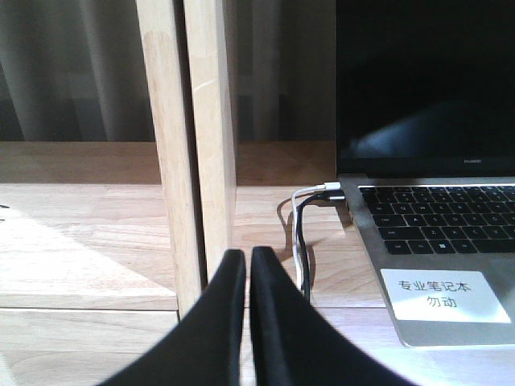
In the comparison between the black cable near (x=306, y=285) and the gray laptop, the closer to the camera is the black cable.
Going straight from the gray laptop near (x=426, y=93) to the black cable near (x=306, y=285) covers 268 mm.
